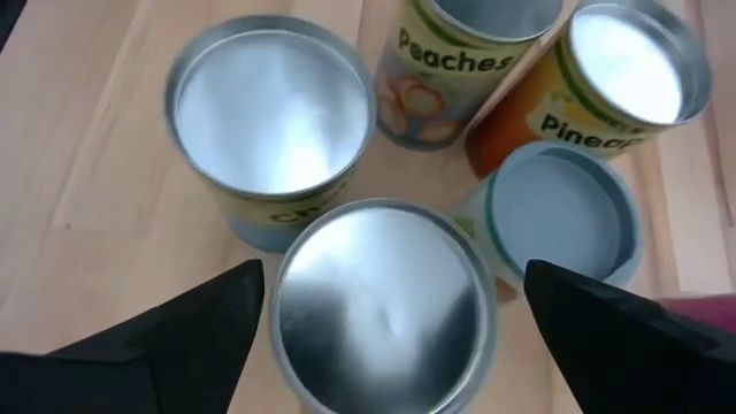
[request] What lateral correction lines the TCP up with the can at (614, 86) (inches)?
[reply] 4 in right
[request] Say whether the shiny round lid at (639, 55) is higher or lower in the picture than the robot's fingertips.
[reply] higher
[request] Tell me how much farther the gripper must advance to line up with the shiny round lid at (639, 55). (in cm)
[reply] about 7 cm
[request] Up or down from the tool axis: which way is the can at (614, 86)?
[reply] up
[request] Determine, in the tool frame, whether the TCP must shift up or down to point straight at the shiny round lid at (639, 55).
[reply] up
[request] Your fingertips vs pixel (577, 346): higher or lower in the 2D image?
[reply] higher
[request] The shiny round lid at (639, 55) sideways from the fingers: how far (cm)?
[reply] 10 cm right
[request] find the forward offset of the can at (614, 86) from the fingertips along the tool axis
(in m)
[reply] about 0.06 m
